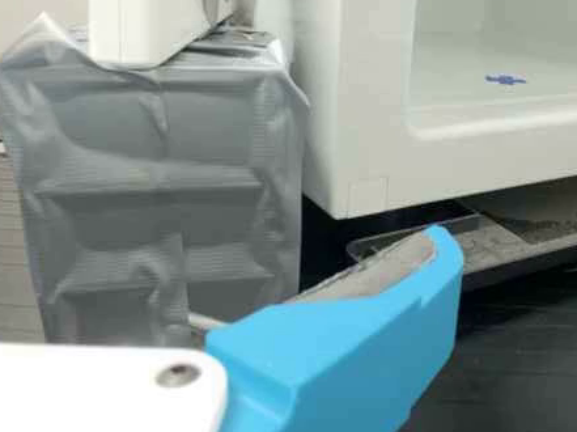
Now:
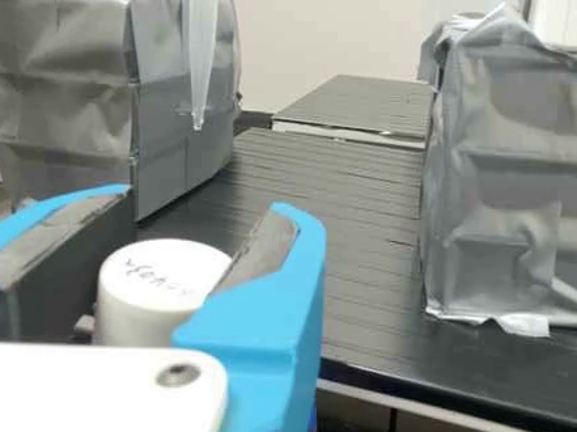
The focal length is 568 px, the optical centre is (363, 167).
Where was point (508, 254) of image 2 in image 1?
[132, 299]
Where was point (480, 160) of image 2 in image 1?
[67, 200]
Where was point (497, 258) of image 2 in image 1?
[121, 305]
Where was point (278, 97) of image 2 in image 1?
hidden
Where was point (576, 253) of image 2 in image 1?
[209, 284]
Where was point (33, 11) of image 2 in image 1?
out of view
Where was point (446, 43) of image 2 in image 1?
[2, 65]
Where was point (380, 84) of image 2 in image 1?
hidden
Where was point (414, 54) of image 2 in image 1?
hidden
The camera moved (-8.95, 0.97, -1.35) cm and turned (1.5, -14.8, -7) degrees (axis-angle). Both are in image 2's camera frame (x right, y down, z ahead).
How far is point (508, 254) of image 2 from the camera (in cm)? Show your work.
Match in image 1: (132, 299)
Lens distortion: small
With the camera's turn undone = (132, 299) rotated by (-1.5, 14.8, 7) degrees = (275, 286)
Parallax in x = 275 - 508 = -233 px
Pixels from centre = 275 - 363 = -88 px
Depth = (focal length × move right - pixels from centre × move ahead) / parallax = (568 × (-8.95) - (-88) × (-1.35)) / (-233) = (-5083.6 - 118.8) / (-233) = -5202.4 / (-233) = 22.3 cm
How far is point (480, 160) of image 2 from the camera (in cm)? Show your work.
Match in image 1: (67, 200)
Lens distortion: small
With the camera's turn undone = (67, 200) rotated by (-1.5, 14.8, 7) degrees = (232, 187)
Parallax in x = 232 - 480 = -248 px
Pixels from centre = 232 - 363 = -131 px
Depth = (focal length × move right - pixels from centre × move ahead) / parallax = (568 × (-8.95) - (-131) × (-1.35)) / (-248) = (-5083.6 - 176.85) / (-248) = -5260.45 / (-248) = 21.2 cm
